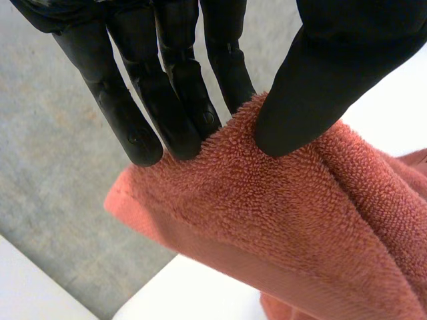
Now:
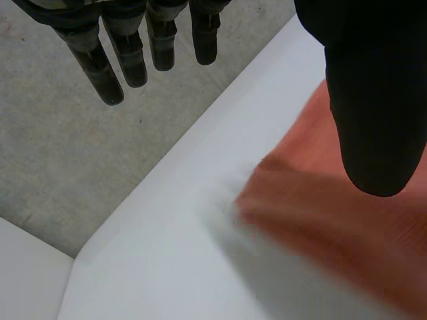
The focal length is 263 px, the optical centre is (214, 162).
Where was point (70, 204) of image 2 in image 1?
[112, 269]
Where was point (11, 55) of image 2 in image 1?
[89, 137]
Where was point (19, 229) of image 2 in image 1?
[64, 291]
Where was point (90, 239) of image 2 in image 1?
[124, 306]
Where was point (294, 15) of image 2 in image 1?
hidden
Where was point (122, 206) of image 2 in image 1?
[159, 277]
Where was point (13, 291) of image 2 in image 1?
out of view
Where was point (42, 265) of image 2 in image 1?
out of view
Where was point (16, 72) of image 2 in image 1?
[90, 151]
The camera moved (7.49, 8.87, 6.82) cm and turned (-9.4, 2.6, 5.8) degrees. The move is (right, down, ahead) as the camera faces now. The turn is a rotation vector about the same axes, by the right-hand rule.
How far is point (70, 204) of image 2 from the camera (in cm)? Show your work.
Match in image 1: (112, 269)
Lens distortion: small
Corrected for the turn = (112, 269) rotated by (9.4, -2.6, -5.8) degrees = (113, 233)
Shift in x = 113 - 70 = 43 px
Pixels from centre = 113 - 214 = -101 px
Depth = (focal length * move right - pixels from centre * move ahead) / shift = (263 * 7.49 - (-101) * 6.82) / 43 = (1969.87 - (-688.82)) / 43 = 2658.69 / 43 = 61.8 cm
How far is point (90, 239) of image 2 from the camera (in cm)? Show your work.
Match in image 1: (124, 306)
Lens distortion: small
Corrected for the turn = (124, 306) rotated by (9.4, -2.6, -5.8) degrees = (130, 264)
Shift in x = 130 - 90 = 40 px
Pixels from centre = 130 - 214 = -84 px
Depth = (focal length * move right - pixels from centre * move ahead) / shift = (263 * 7.49 - (-84) * 6.82) / 40 = (1969.87 - (-572.88)) / 40 = 2542.75 / 40 = 63.6 cm
